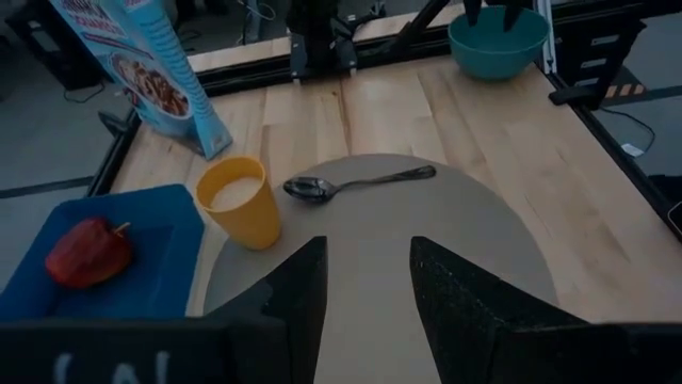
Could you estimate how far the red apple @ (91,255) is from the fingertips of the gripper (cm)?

43.0 cm

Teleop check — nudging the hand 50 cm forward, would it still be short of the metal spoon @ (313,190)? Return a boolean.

False

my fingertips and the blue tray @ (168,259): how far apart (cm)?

33.6 cm

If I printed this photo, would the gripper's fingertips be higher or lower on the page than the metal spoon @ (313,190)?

Lower

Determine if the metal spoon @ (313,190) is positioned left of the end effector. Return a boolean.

True

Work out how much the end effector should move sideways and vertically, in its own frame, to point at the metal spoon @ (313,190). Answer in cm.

5.0 cm to the left; 9.3 cm down

